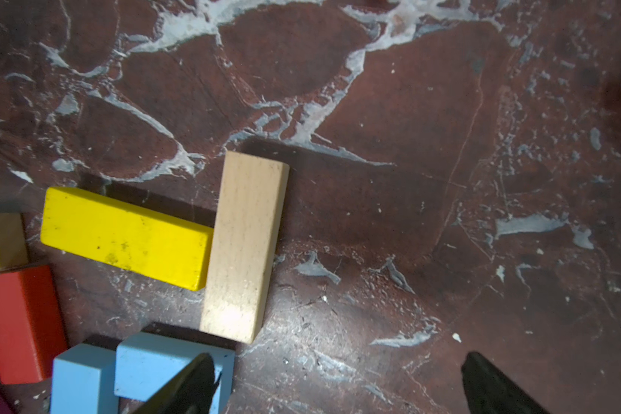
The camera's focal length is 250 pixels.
Tell me the width of the yellow bar @ column 117, row 233 in the real world. (Unit: cm) A rough figure will do. Just the number.
3

What size is the yellow bar @ column 117, row 233 along its longest edge, in cm? A rough figure will do. Just the number.
9

Please report the distance between the lens and the yellow bar @ column 117, row 233. (Unit: cm) A rough figure will do. Just the number.
13

